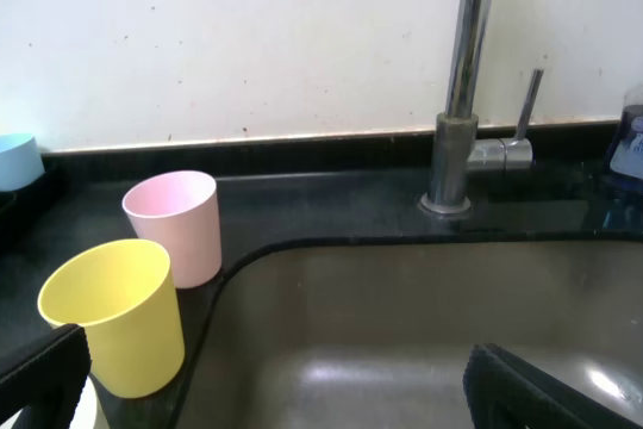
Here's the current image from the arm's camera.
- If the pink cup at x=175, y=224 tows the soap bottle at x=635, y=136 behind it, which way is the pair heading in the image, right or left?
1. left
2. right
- 1
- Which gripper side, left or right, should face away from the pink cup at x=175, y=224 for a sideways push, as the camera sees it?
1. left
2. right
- 2
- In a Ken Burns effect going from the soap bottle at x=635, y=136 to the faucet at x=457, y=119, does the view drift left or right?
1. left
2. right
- 1
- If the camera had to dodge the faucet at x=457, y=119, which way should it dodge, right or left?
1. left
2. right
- 1
